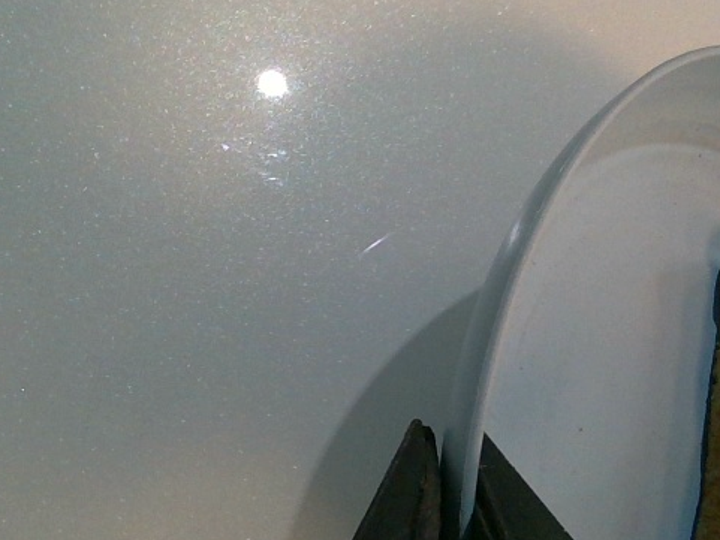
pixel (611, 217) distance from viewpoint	13.2 cm
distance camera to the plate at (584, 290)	12.6 cm
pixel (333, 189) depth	17.9 cm
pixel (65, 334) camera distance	15.4 cm
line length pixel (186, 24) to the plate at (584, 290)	13.3 cm
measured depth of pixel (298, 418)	16.4 cm
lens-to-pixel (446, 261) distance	18.5 cm
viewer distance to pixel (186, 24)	17.8 cm
